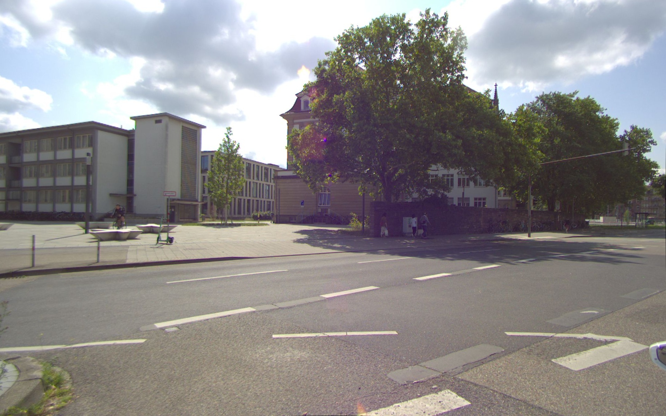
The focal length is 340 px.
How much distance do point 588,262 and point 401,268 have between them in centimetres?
602

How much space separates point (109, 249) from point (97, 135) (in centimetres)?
3638

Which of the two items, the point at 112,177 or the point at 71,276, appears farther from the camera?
the point at 112,177

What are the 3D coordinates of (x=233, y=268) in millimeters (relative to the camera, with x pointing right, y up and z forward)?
(-2837, -1550, 9481)

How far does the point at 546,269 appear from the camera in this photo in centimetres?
931

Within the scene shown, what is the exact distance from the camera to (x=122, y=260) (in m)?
10.4

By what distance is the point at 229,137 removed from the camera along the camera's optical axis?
1352 inches

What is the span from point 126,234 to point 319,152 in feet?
43.3

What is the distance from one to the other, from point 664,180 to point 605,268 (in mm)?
90350

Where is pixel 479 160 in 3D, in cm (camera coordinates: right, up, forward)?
(875, 290, 2071)

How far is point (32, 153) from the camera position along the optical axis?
148 ft

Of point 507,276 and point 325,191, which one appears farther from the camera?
point 325,191

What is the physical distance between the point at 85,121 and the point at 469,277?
47.3 m

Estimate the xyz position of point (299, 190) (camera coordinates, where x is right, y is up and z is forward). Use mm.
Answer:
(-4650, 2495, 44709)

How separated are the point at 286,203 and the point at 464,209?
23.8 m

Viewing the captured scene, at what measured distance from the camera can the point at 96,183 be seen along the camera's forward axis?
41.2m

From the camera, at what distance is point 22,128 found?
44.6 m

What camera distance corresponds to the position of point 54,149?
4329 cm

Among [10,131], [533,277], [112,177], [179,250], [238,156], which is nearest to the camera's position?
[533,277]

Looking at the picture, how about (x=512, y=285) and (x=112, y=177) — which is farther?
(x=112, y=177)

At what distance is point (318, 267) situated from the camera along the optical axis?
9.97 meters

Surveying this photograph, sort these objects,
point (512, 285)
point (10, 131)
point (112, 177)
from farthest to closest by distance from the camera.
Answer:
1. point (10, 131)
2. point (112, 177)
3. point (512, 285)

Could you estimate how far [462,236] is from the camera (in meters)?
23.3
